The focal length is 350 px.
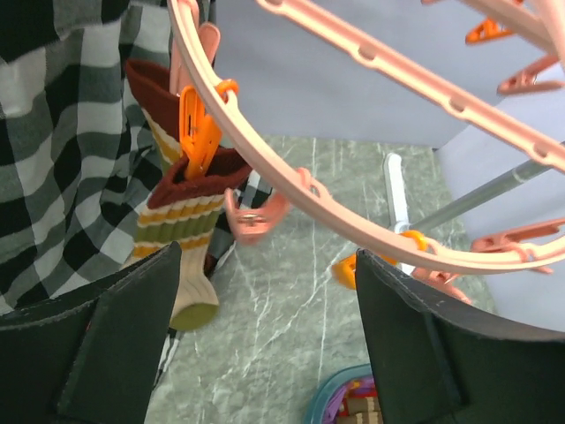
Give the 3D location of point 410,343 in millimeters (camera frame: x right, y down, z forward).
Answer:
(33, 33, 87)

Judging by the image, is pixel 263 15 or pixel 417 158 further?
pixel 417 158

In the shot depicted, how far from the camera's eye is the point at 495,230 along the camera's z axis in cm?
72.7

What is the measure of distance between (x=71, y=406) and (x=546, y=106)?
32.11 inches

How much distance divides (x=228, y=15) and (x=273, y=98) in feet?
0.55

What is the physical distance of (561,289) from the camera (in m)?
0.62

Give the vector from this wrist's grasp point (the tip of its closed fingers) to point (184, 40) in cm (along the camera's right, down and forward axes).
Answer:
(-3.9, -9.9, 1.1)

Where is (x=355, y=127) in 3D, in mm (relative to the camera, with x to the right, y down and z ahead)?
(150, -175, 699)

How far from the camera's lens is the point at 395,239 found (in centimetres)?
17.7

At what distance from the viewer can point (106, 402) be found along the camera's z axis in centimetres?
8.5

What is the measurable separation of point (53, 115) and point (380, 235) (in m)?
0.24

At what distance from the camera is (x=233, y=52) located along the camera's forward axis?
47.7cm

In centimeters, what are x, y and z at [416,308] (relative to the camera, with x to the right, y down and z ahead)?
(3.4, 2.3, 8.6)

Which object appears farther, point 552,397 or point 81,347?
point 81,347

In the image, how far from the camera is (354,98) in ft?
2.02

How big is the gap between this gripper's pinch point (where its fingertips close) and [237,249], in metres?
0.39

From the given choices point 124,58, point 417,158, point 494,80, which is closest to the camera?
point 124,58

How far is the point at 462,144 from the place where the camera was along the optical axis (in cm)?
79.7

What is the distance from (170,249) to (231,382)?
0.38m

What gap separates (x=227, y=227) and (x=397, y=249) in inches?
13.88

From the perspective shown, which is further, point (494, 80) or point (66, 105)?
point (494, 80)

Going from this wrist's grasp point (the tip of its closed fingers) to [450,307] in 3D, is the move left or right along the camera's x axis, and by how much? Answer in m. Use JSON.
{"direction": "right", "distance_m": 0.049}

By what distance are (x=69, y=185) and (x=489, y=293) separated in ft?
2.49

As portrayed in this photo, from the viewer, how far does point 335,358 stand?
522mm

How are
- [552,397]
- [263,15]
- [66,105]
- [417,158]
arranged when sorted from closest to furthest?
[552,397], [66,105], [263,15], [417,158]

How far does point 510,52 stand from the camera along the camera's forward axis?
59.0 centimetres

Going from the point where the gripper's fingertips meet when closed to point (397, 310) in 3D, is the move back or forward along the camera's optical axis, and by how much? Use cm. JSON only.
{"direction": "back", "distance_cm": 5.3}
